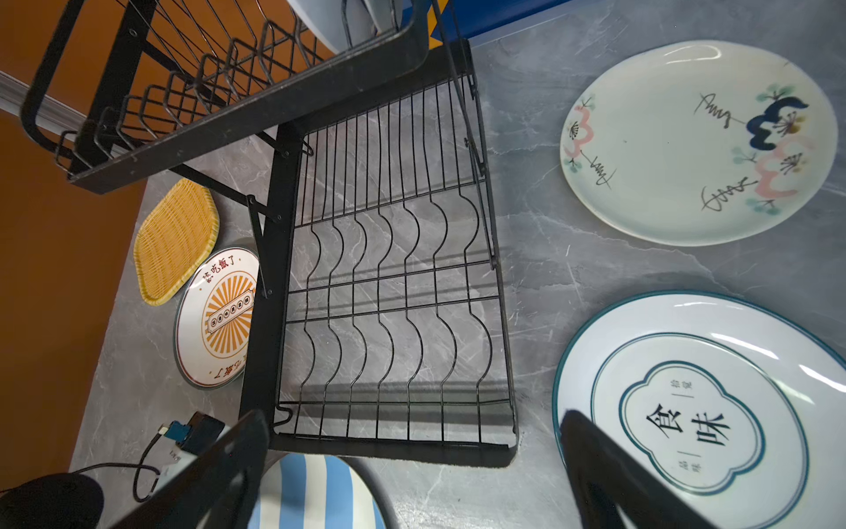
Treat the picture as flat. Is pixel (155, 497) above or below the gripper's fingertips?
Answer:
In the picture, pixel (155, 497) is below the gripper's fingertips.
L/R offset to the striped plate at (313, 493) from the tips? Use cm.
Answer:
For the striped plate at (313, 493): 11.3 cm to the left.
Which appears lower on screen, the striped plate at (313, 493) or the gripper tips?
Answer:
The striped plate at (313, 493) is lower in the shot.
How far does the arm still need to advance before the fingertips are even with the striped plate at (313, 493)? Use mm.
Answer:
130 mm more.
